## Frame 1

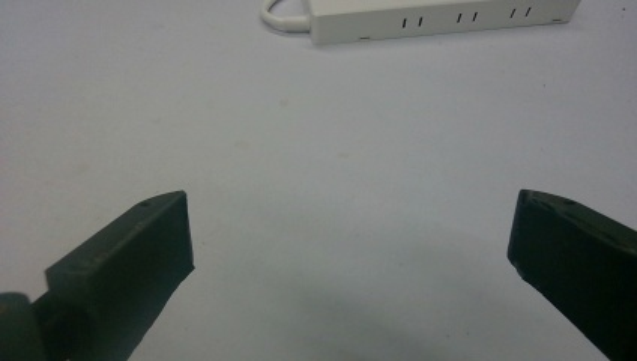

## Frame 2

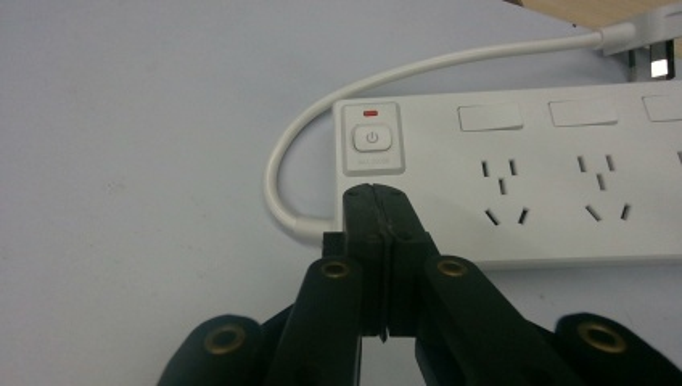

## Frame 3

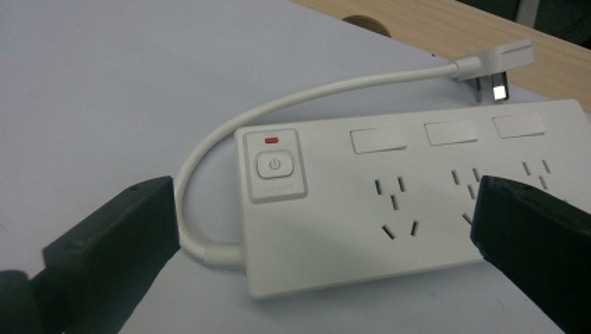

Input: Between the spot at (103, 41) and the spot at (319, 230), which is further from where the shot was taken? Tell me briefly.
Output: I think the spot at (103, 41).
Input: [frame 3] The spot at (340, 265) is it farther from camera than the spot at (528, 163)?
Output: no
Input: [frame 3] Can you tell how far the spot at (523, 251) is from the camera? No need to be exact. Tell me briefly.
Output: 7cm, roughly.
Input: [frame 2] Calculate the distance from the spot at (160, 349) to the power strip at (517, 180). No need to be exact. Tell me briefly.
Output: The distance is about 19cm.
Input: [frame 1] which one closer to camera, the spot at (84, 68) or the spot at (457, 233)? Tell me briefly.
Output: Should be the spot at (457, 233).
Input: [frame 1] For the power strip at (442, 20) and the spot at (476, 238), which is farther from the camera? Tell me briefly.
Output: The power strip at (442, 20) is further.
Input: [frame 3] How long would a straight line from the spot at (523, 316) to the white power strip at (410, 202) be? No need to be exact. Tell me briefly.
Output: Around 9cm.
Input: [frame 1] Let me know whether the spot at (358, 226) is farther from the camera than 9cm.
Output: yes
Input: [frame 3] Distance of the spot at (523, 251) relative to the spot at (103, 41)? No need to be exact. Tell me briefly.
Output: Best guess: 25cm.
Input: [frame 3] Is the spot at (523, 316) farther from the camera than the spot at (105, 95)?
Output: no
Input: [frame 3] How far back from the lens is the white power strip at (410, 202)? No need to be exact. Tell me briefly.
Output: It's about 15cm away.
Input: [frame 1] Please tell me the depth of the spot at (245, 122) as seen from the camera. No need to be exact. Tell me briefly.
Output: The camera is 20cm from the spot at (245, 122).
